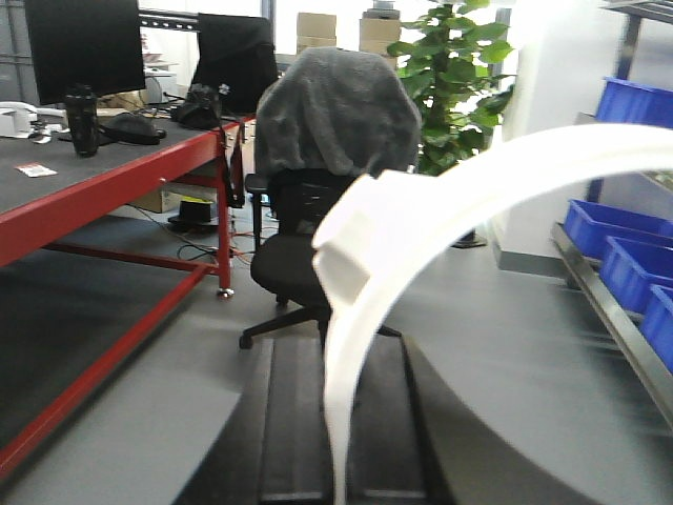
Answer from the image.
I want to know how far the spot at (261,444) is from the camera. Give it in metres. 0.076 m.
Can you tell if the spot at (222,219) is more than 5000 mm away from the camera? No.
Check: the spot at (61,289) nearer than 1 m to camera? No.
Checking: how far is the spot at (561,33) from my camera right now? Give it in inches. 101.5 in.
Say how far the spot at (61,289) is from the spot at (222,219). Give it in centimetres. 82.7 cm.
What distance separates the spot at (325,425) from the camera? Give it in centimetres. 8.2 cm.
